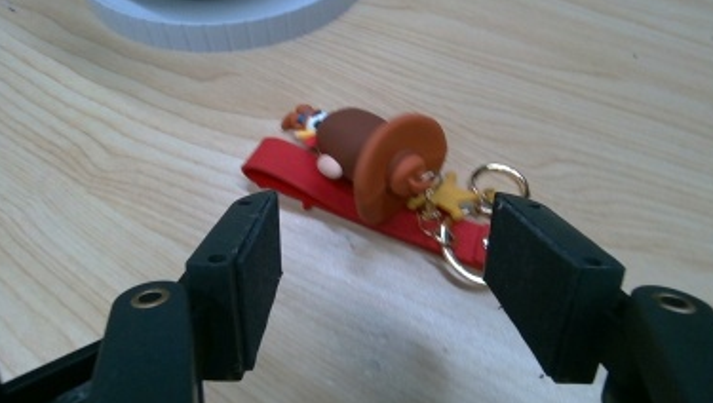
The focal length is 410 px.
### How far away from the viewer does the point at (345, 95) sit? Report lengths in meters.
Roughly 0.192 meters from the viewpoint.

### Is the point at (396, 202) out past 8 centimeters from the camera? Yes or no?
Yes.

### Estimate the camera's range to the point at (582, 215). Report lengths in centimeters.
It's about 16.0 centimeters away.

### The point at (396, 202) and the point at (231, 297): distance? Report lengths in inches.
Around 3.3 inches.

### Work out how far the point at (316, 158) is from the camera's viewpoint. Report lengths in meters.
About 0.155 meters from the camera.

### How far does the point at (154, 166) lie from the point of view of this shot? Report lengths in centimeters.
I'd estimate 16.5 centimeters.

